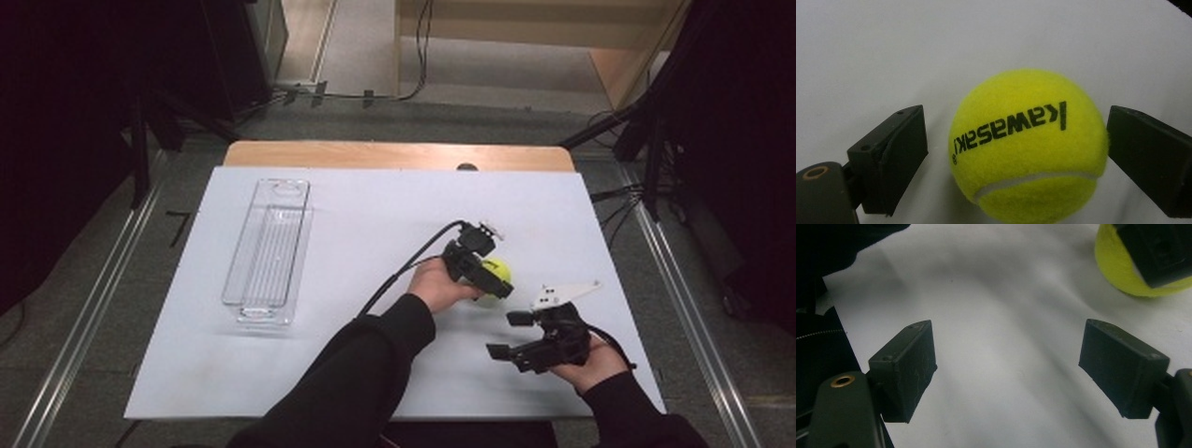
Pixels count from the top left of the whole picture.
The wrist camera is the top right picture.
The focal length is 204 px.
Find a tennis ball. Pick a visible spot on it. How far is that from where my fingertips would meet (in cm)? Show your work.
Where the fingertips would meet: pixel (1012, 115), depth: about 11.2 cm
Tennis ball: pixel (1030, 144), depth: about 5.3 cm
Forward = object depth - fingertip depth = 5.3 - 11.2 = -5.9 cm
Right of the fingertips: about 0.0 cm
Down from the fingertips: about 0.7 cm
Straight-line distance = sqrt(forward^2 + right^2 + down^2) = sqrt((-5.9)^2 + 0.0^2 + 0.7^2) = 5.9 cm
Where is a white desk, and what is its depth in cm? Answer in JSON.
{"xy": [890, 48], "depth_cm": 12.2}
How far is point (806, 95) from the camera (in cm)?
10.4
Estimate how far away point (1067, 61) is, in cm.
15.5
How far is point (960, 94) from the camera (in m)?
0.126
